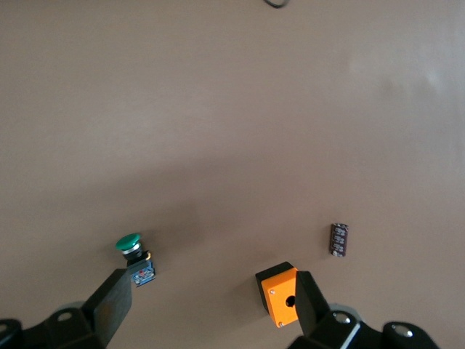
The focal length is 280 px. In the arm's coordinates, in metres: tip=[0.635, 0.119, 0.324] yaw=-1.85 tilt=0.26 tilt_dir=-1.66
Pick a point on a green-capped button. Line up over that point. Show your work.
Green-capped button: pixel (129, 240)
Going straight down, the gripper lands at: (176, 199)
Gap right in the image ~ -0.077 m
Gap up in the image ~ -0.061 m
Image right, in the arm's axes = (cos(yaw), sin(yaw)) = (cos(-1.85), sin(-1.85)) = (-0.276, -0.961)
Image up, in the arm's axes = (-sin(yaw), cos(yaw)) = (0.961, -0.276)
Move = gap right * image right + gap up * image up = -0.077 * (-0.276, -0.961) + (-0.061) * (0.961, -0.276) = (-0.037, 0.091) m
Goal = tip + move = (0.635, 0.119) + (-0.037, 0.091) = (0.598, 0.210) m
Distance to move = sqrt((-0.037)**2 + 0.091**2) = 0.098 m
Lined up already (within 0.02 m)? 0.098 >= 0.02, so no
